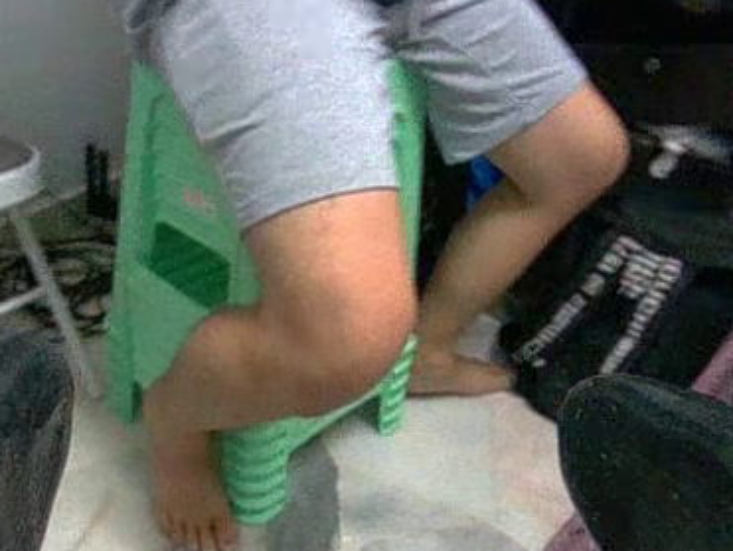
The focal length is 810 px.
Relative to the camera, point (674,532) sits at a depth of 83mm.
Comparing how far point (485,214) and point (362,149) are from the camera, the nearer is point (362,149).
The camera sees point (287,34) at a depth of 645mm.
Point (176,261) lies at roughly 947mm from the camera.
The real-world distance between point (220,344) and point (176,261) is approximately 308mm.
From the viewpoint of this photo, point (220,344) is 666mm away.
